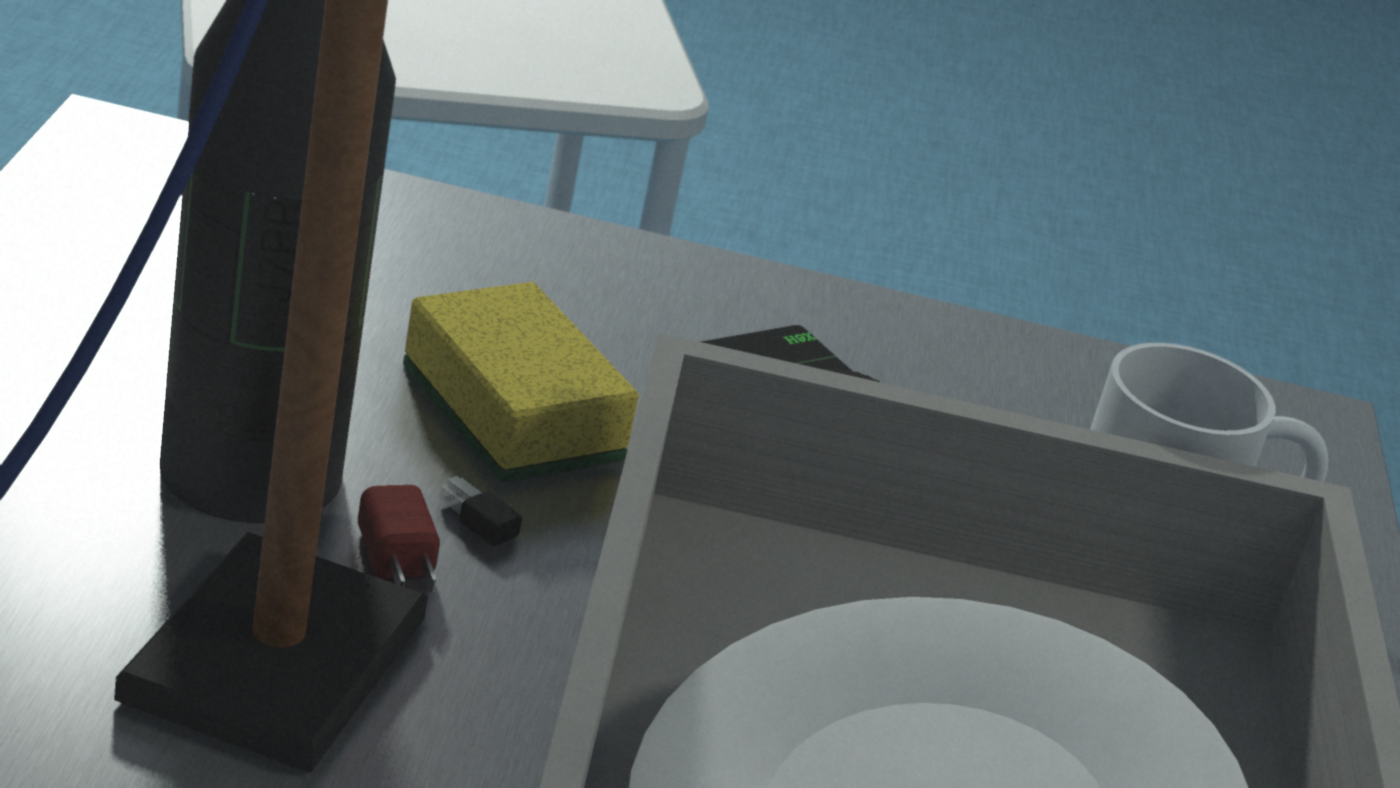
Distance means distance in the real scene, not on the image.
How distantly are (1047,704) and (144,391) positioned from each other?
41.6 cm

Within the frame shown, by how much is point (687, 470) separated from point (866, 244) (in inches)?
73.84

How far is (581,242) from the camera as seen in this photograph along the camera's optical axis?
48.02 inches

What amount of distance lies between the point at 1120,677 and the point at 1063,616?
0.447 feet

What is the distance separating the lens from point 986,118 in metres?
3.265

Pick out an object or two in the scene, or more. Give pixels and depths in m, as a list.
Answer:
- plug (481, 511): 0.983 m

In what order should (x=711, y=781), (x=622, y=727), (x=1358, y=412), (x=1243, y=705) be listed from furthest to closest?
(x=1358, y=412)
(x=1243, y=705)
(x=622, y=727)
(x=711, y=781)

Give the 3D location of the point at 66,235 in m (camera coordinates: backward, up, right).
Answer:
(-1.128, 0.075, -0.301)

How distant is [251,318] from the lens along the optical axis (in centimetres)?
91.4

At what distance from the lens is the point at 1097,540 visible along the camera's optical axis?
102.0cm

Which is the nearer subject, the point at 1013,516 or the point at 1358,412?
the point at 1013,516

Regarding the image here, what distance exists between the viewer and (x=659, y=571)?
3.235 feet

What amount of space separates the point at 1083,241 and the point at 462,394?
6.736 ft

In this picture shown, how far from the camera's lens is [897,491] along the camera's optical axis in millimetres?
1019

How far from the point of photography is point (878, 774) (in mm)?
852

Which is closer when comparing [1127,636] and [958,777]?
[958,777]

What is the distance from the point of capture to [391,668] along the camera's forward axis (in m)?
0.905

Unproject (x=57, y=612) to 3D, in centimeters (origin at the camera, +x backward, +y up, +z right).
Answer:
(-89.6, -8.2, -24.2)
